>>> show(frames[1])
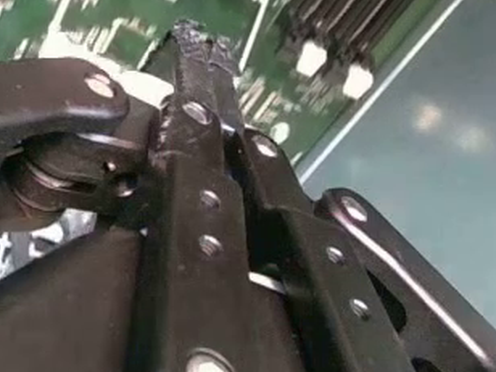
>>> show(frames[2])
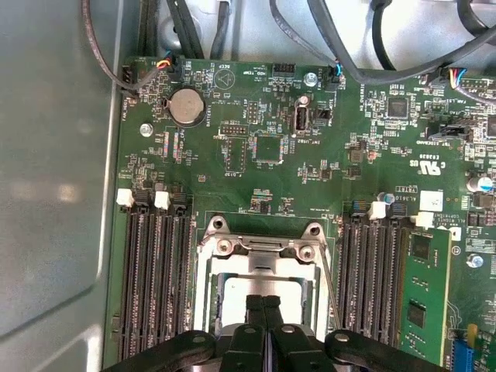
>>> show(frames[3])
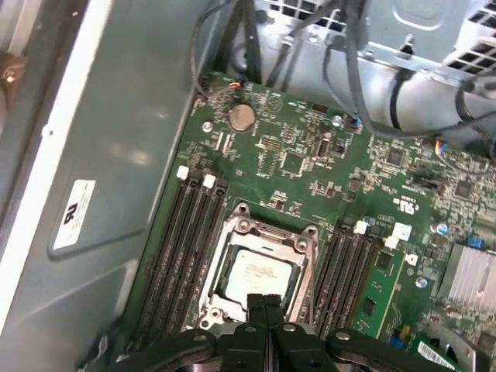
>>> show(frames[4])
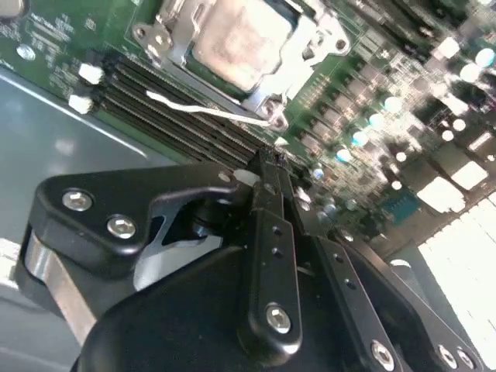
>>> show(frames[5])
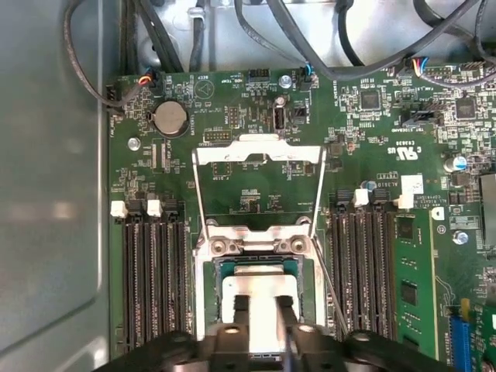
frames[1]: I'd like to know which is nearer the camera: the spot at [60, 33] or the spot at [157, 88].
The spot at [157, 88]
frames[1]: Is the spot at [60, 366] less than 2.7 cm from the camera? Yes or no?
No
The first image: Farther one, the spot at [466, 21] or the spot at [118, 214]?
The spot at [466, 21]
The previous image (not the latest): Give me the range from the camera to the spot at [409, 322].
8.7 cm
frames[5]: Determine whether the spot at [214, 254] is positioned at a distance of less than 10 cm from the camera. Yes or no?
No
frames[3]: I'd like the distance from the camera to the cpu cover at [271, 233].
23.2 cm
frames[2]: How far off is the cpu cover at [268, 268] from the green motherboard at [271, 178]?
5.1 cm
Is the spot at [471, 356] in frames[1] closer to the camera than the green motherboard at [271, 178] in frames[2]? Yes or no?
Yes
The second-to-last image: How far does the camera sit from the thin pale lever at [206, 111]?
19.0 cm
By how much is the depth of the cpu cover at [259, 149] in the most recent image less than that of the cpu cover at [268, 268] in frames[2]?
3.1 cm
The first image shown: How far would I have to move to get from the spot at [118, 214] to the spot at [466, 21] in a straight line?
15.6 cm
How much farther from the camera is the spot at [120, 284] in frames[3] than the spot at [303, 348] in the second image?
12.9 cm
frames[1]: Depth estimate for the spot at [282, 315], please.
9.1 cm
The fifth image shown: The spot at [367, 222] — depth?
18.0 cm
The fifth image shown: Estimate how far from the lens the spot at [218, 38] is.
20.8 cm
